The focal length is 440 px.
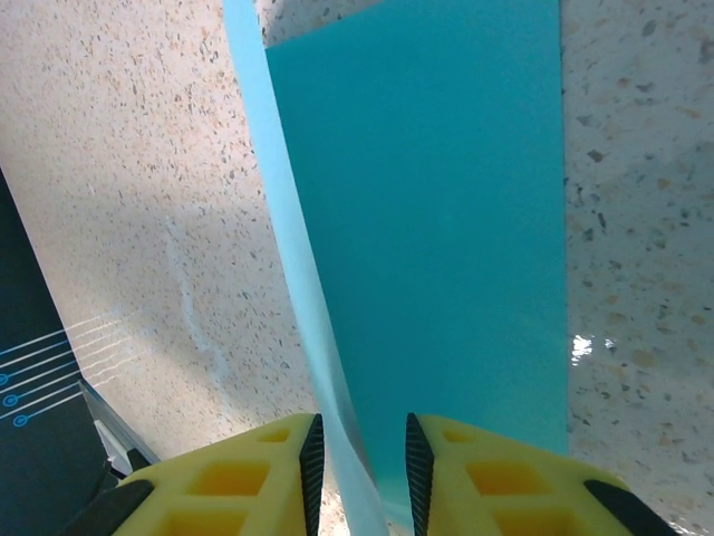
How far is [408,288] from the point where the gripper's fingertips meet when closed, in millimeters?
53

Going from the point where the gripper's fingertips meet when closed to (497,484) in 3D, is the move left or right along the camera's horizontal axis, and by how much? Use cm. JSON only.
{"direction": "right", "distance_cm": 2.1}

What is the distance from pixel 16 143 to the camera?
43.8 cm

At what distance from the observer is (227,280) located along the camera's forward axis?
218 mm

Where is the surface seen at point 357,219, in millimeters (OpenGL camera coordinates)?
(0, 17, -140)

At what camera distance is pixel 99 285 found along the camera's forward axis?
1.302 ft

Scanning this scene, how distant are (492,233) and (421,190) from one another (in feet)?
0.076

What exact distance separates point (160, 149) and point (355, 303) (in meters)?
0.140

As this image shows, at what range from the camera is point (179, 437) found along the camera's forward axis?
0.386m

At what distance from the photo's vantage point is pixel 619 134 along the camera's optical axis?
84 mm

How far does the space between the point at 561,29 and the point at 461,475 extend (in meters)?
0.084

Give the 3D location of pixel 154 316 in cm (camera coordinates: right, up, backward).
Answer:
(-14.9, -3.2, -31.8)

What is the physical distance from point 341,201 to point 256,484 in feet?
0.302

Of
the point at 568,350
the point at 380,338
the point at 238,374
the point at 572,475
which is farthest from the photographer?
the point at 238,374

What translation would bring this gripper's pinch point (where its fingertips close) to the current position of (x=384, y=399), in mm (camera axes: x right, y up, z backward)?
(8, -12, -69)

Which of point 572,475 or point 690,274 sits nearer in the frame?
point 572,475

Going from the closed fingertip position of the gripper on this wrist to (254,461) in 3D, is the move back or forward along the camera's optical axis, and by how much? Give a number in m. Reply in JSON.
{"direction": "back", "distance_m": 0.023}

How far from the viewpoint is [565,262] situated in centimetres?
9.9

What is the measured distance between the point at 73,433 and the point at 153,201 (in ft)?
2.127

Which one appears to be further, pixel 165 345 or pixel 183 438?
pixel 183 438

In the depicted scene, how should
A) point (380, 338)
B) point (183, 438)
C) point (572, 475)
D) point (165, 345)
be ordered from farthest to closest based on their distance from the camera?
point (183, 438), point (165, 345), point (380, 338), point (572, 475)

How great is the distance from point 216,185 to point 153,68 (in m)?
0.063

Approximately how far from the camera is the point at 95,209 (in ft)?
1.082

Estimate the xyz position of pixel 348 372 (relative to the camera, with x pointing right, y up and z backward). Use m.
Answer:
(-0.004, -0.039, -0.171)

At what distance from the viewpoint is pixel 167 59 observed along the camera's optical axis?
187 mm

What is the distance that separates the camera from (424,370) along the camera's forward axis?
14.2cm

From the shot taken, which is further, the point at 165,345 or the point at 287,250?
the point at 165,345
